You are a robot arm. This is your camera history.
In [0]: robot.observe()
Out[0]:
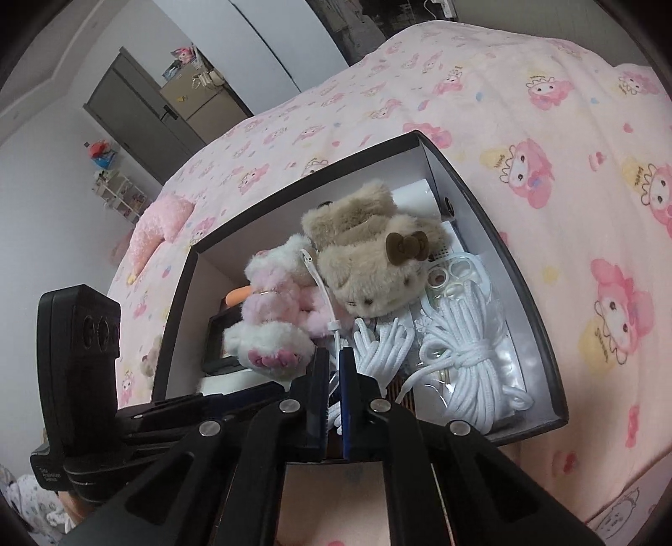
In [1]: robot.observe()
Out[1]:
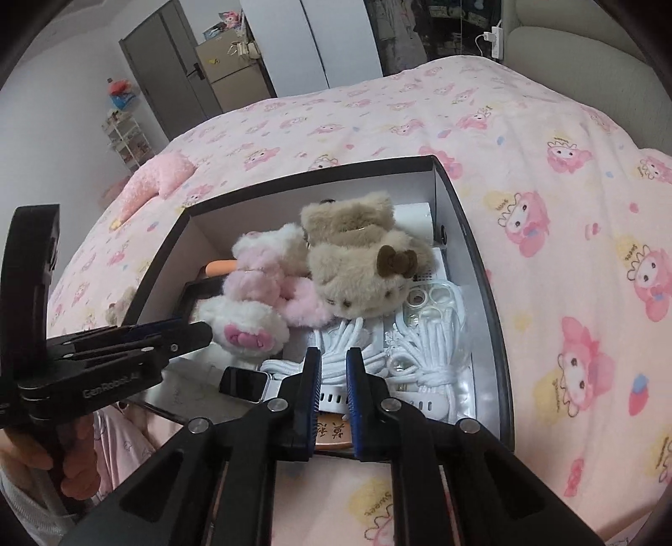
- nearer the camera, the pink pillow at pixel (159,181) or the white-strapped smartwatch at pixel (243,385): the white-strapped smartwatch
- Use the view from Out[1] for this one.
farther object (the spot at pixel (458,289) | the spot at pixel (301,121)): the spot at pixel (301,121)
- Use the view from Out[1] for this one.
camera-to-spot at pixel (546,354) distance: 15 centimeters
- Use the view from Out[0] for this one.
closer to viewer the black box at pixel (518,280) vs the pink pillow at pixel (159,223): the black box
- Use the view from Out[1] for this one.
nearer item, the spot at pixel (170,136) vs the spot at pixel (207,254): the spot at pixel (207,254)
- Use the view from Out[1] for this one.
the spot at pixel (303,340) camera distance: 19 centimeters
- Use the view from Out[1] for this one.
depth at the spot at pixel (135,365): 9 centimeters
